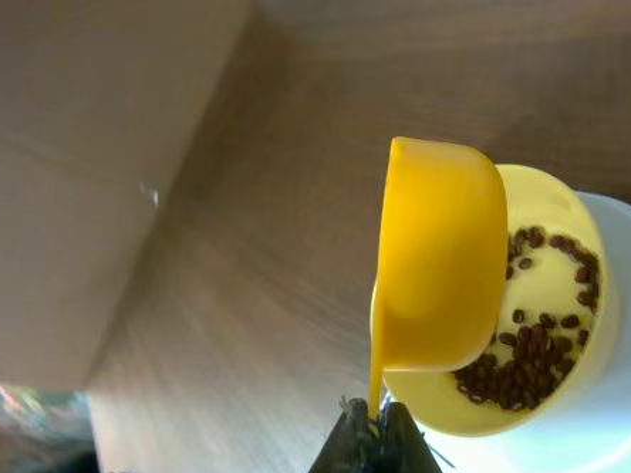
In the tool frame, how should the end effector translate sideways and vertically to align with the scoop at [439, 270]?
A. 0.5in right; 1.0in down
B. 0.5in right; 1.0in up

B. 0.5in right; 1.0in up

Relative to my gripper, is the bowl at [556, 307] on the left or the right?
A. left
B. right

B. right

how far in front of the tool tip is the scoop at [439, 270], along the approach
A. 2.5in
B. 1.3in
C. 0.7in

C. 0.7in

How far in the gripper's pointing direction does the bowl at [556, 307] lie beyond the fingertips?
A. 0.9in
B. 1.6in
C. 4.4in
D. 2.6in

C. 4.4in

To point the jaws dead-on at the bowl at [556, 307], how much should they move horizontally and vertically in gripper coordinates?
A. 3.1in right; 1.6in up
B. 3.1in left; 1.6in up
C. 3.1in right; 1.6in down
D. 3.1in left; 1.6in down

C. 3.1in right; 1.6in down

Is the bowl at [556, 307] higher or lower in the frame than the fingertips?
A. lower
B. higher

B. higher

